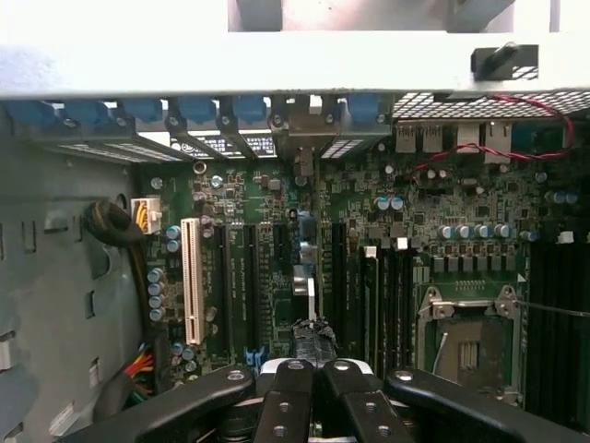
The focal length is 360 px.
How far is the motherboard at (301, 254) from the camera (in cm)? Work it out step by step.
True span ≈ 27.4 cm
Edges: (148, 245), (529, 269)
Apparent span = √((529 - 148)² + (269 - 245)²) = 382 px
Distance from the camera = focal length × true span / apparent span = 360 × 27.4 / 382 = 25.8 cm
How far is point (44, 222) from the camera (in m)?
0.162
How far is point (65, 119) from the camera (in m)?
0.140
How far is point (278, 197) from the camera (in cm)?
25.4
